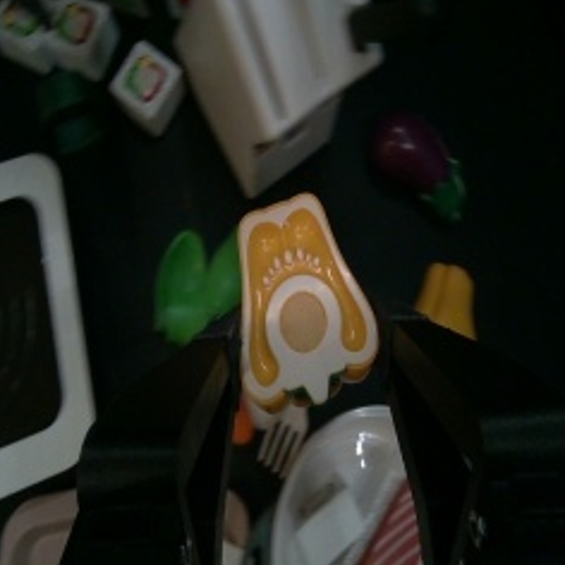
what is distance of point column 494, row 456 to the camera
Roughly is fine. Answer in a sentence.

In camera coordinates, point column 494, row 456 has a depth of 70 millimeters.

How far does the camera sit from point column 556, row 465? Roughly is fine. Answer in a sentence.

From where the picture was taken, point column 556, row 465 is about 71 millimeters away.

I need the depth offset of point column 429, row 345 relative to point column 147, row 429, please. Roughly is fine. Answer in a sentence.

Relative to the camera, point column 429, row 345 is deeper than point column 147, row 429 by 26 millimeters.

